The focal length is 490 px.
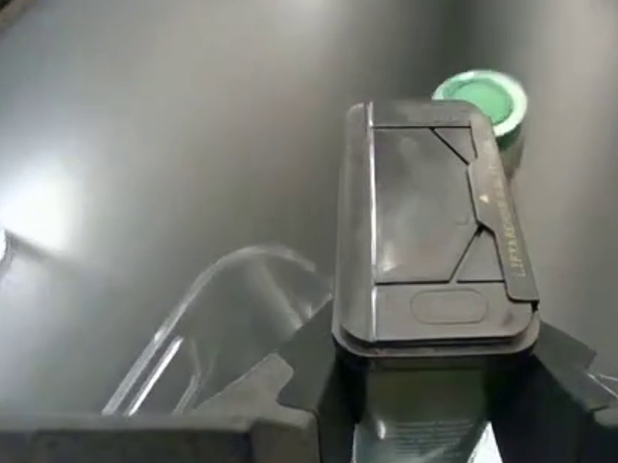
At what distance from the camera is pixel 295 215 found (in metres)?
0.345

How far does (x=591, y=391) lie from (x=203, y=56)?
0.457 metres

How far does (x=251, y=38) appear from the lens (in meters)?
0.456

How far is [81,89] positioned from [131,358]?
0.895ft

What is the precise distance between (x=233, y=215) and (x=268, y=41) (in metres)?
0.186

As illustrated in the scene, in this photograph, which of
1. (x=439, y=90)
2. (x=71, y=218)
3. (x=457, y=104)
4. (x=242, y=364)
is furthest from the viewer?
(x=71, y=218)

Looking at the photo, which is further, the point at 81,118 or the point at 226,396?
the point at 81,118

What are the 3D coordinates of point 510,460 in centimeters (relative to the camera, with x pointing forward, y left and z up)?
(7.8, -3.4, -3.9)

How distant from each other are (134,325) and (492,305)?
0.298 m

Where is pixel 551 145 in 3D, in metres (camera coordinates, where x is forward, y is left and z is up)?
(0.326, -0.172, 0.062)

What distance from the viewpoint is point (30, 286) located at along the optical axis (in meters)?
0.367

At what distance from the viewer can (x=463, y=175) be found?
0.089 metres

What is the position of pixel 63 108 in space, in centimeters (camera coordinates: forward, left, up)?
(46.1, 21.4, 10.9)

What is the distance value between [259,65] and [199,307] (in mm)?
224

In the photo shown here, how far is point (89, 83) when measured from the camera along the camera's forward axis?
47.1 centimetres

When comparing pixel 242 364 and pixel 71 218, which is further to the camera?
pixel 71 218

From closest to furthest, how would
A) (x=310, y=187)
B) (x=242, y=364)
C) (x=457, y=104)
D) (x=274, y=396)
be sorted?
(x=274, y=396)
(x=457, y=104)
(x=242, y=364)
(x=310, y=187)

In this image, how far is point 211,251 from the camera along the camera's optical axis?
13.63 inches

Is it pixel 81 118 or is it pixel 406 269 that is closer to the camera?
pixel 406 269

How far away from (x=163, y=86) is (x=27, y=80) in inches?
5.65

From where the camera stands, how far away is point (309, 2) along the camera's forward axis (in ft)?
1.532

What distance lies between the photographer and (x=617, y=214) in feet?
0.947

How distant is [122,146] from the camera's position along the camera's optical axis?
41.9 centimetres
